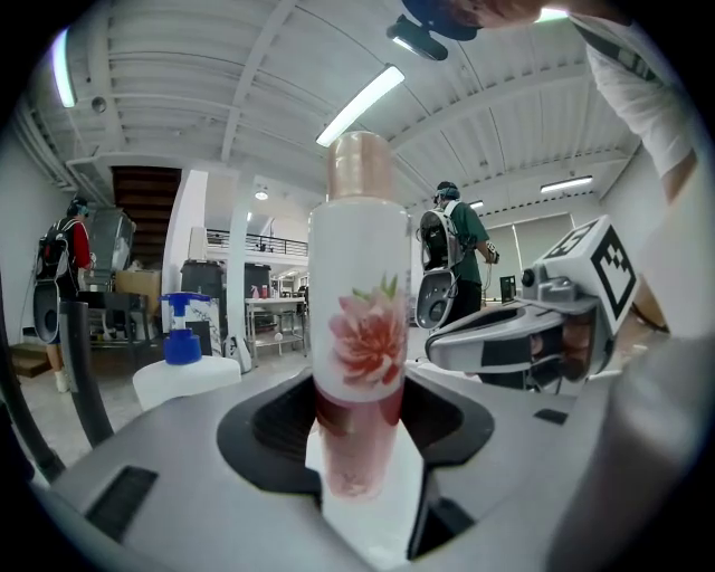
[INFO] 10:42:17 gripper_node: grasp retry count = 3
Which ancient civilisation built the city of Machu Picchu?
Machu Picchu was built by the Inca.
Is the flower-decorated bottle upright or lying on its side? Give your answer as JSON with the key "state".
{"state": "upright"}
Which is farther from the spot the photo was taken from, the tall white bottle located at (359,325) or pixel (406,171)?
Pixel (406,171)
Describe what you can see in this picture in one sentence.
A white and pink bottle with a flower design stands between dark gripper fingers in a large bright room, with a blue-topped pump bottle nearby and people wearing backpack-like gear in the background.
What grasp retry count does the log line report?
3 retries
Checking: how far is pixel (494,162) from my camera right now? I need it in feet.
6.8 ft
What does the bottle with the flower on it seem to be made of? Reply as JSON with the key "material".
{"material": "plastic"}
